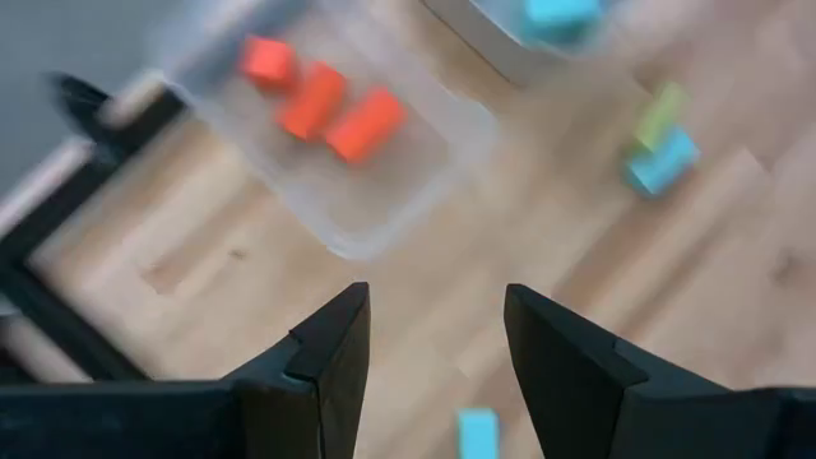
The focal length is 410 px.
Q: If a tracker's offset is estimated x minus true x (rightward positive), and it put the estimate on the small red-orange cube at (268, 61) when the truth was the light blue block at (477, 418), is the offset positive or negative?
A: negative
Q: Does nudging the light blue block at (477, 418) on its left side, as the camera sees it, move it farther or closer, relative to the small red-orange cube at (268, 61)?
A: farther
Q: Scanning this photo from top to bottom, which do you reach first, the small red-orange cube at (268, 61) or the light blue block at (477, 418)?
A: the small red-orange cube
